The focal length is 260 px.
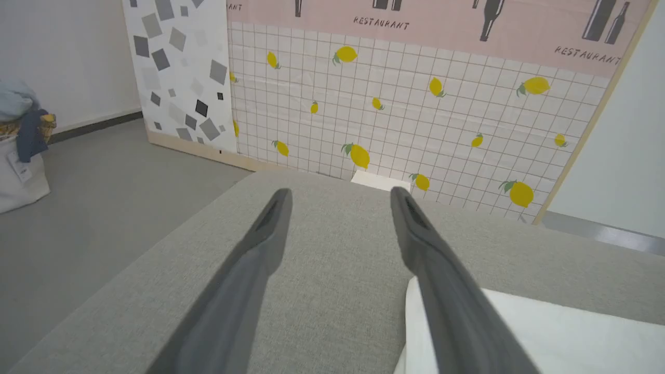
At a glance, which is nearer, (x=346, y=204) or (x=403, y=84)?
(x=346, y=204)

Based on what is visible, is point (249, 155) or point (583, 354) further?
point (249, 155)

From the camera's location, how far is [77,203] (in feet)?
3.096

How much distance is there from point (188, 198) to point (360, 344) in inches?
39.59

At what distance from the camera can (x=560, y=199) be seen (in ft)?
3.369

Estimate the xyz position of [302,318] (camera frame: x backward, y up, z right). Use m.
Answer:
(-0.252, -0.141, -0.028)

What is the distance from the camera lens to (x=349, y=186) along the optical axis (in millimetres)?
501

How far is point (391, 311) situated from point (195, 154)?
1337mm

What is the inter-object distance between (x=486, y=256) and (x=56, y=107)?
6.381 ft

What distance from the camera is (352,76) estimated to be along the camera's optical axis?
2.970 ft

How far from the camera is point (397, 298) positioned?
278 millimetres

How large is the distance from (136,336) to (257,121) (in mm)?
979

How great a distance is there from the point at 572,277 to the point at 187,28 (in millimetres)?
1354

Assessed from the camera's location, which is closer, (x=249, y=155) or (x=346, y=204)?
(x=346, y=204)

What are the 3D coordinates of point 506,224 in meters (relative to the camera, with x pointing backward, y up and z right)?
(-0.433, -0.081, 0.303)

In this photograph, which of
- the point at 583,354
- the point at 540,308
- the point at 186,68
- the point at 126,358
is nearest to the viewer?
the point at 126,358

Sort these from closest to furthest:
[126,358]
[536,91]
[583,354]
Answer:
[126,358] → [583,354] → [536,91]

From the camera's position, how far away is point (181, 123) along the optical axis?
1.257 meters

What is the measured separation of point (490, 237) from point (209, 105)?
3.849 feet

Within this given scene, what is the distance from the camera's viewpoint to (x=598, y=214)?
1.008 meters

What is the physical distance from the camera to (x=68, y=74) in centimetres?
127.0

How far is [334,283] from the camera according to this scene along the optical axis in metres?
0.291

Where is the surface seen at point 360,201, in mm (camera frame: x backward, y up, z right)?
(-450, -42, 53)
